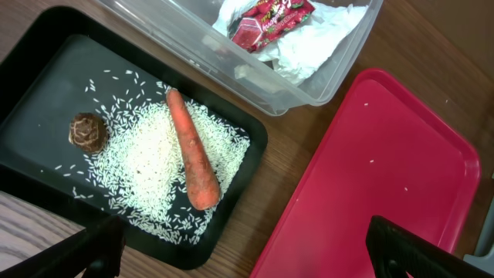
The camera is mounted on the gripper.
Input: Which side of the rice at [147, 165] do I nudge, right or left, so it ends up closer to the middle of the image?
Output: left
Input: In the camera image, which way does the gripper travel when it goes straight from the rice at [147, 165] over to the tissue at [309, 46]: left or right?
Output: right
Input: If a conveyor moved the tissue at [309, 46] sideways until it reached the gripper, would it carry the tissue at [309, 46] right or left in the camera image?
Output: left
